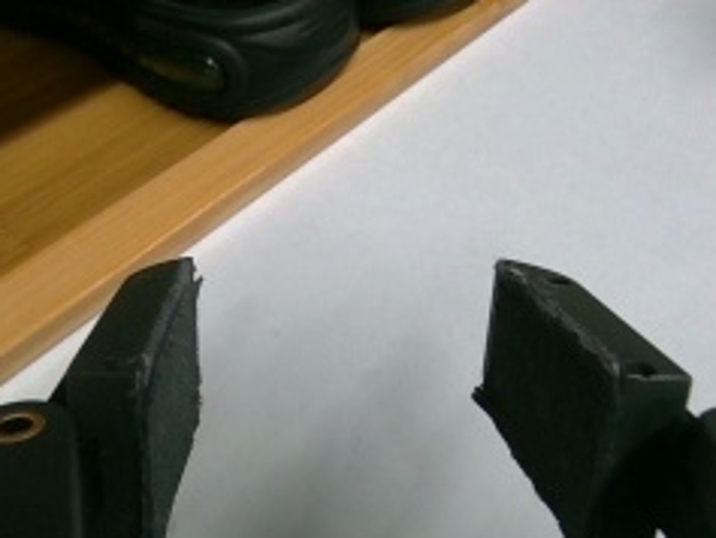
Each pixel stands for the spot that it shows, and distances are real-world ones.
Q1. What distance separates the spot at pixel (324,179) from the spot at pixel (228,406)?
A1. I'd say 0.079 m.

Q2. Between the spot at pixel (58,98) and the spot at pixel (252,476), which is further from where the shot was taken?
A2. I think the spot at pixel (58,98).

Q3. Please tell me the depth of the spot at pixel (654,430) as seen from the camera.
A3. It's 0.074 m away.

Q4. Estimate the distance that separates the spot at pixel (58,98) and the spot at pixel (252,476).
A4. ~0.140 m

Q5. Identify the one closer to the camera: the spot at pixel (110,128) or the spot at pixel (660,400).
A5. Should be the spot at pixel (660,400).

